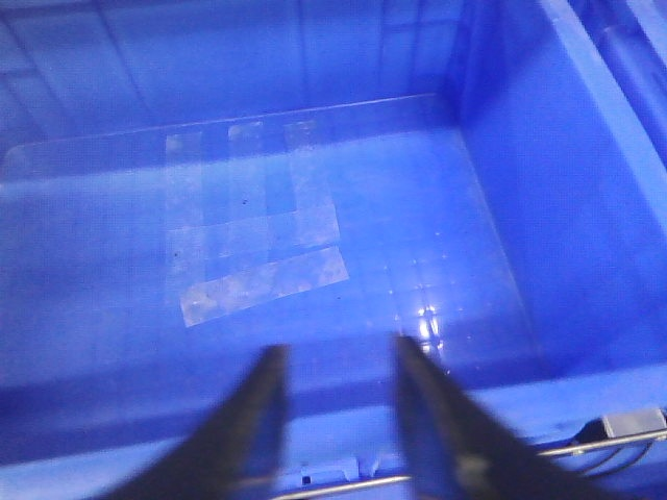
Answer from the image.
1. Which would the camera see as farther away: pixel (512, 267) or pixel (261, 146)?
Pixel (261, 146) sits farther back.
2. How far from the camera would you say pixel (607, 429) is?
Close to 31.5 centimeters.
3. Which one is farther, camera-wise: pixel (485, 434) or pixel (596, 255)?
Looks like pixel (596, 255).
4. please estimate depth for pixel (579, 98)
Maybe 27.3 centimeters.
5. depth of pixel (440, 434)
7.5 centimeters from the camera.
